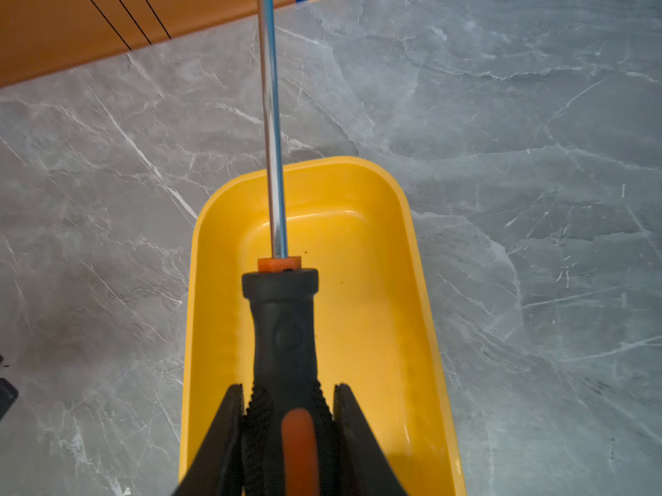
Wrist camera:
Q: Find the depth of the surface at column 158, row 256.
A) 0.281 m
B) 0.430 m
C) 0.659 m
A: A) 0.281 m
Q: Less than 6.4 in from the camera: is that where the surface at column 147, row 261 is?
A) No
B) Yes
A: A) No
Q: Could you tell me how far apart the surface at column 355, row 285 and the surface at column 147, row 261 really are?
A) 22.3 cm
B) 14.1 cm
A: A) 22.3 cm
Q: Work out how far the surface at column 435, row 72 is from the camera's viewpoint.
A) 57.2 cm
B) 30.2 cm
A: B) 30.2 cm
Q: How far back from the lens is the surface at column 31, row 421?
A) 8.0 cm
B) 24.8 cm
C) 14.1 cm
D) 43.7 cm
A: B) 24.8 cm
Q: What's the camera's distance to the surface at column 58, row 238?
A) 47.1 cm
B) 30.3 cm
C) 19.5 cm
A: B) 30.3 cm
